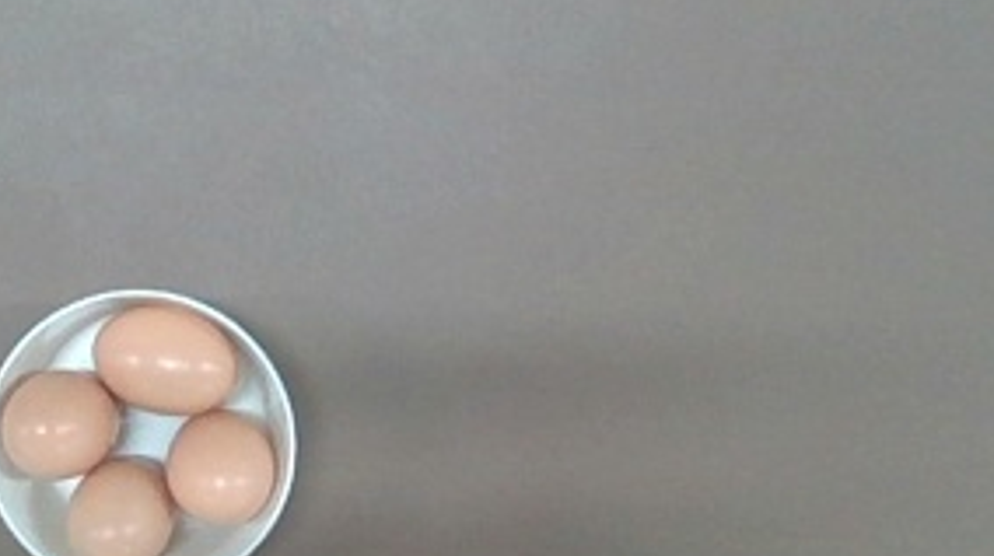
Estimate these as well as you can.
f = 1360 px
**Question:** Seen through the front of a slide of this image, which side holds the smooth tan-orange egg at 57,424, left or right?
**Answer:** left

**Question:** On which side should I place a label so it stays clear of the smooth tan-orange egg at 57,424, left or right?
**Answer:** right

